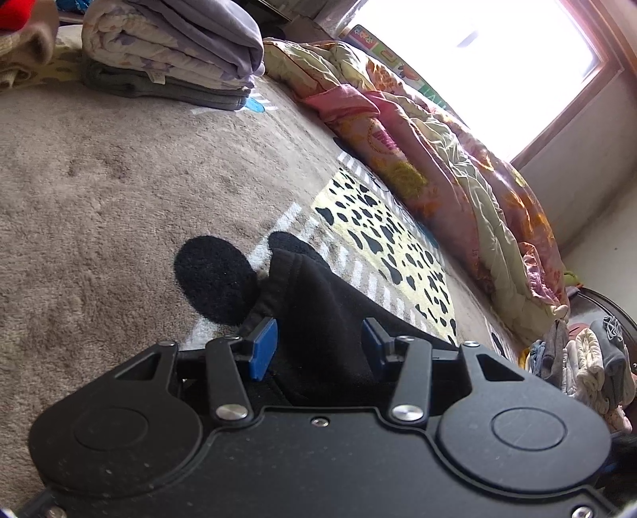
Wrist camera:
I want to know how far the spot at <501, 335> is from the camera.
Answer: 67 centimetres
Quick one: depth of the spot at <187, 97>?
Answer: 30 centimetres
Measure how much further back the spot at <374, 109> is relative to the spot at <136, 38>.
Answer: 54 centimetres
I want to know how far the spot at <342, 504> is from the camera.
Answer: 4 centimetres
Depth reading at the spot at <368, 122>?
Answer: 72 centimetres
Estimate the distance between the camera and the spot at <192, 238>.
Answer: 19 centimetres
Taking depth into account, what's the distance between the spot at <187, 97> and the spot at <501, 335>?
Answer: 85 centimetres
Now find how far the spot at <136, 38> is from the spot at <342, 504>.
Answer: 35 centimetres
